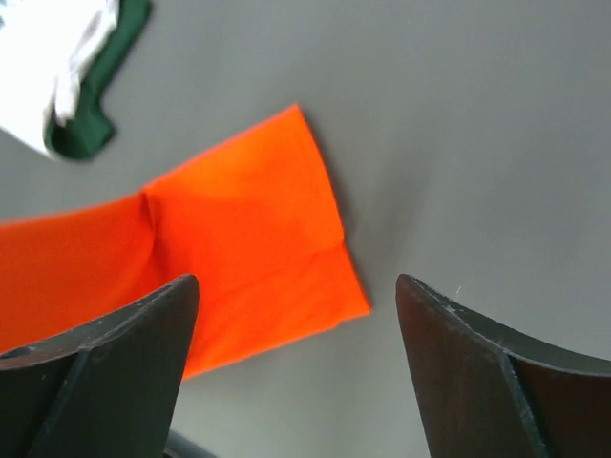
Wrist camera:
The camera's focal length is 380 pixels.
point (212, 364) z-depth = 36.2 centimeters
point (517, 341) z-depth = 8.5 centimeters
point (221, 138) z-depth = 36.4 centimeters
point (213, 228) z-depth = 35.9 centimeters
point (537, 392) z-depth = 6.2 centimeters
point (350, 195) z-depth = 33.0 centimeters
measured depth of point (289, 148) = 33.6 centimeters
